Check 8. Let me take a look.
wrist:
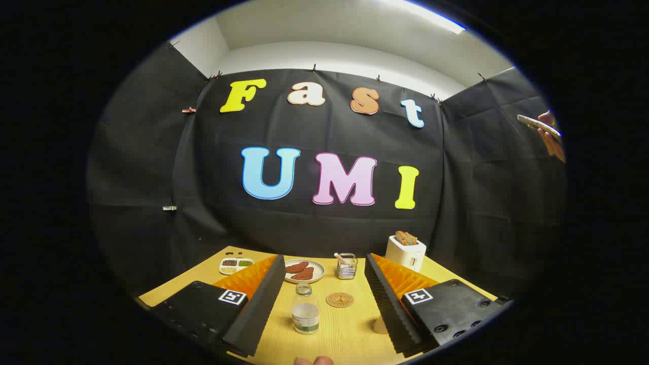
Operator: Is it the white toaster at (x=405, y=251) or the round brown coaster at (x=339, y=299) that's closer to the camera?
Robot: the round brown coaster
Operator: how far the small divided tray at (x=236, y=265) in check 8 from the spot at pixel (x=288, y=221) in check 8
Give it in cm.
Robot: 37.7 cm
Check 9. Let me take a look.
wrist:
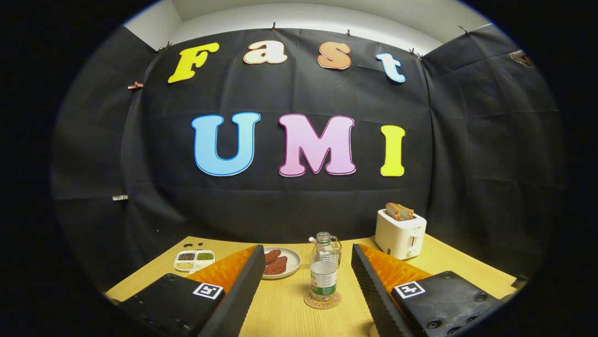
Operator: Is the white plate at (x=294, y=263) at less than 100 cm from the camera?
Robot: yes
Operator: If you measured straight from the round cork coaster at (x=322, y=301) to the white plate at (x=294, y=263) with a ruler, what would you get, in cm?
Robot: 21.2 cm
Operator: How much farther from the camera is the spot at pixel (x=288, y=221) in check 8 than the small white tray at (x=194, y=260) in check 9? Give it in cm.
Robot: 37.7 cm
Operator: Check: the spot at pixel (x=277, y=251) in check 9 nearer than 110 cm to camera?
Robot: yes
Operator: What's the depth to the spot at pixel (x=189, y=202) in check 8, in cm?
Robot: 73.4 cm
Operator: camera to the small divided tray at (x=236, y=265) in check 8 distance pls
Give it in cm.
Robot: 56.7 cm
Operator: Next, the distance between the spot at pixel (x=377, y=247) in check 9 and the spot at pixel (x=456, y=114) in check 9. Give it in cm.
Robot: 96.2 cm
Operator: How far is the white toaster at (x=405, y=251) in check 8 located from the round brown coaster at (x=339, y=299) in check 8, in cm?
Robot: 33.0 cm
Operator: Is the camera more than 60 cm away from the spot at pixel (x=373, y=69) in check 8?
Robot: yes
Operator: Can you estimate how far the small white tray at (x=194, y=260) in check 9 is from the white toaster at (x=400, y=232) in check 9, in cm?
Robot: 68.7 cm
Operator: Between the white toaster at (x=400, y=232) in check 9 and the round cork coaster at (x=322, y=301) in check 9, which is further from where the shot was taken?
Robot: the white toaster
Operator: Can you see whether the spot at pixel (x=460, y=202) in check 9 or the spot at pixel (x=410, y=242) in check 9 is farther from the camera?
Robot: the spot at pixel (x=460, y=202) in check 9
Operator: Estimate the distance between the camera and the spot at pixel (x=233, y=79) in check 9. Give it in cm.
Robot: 71.4 cm
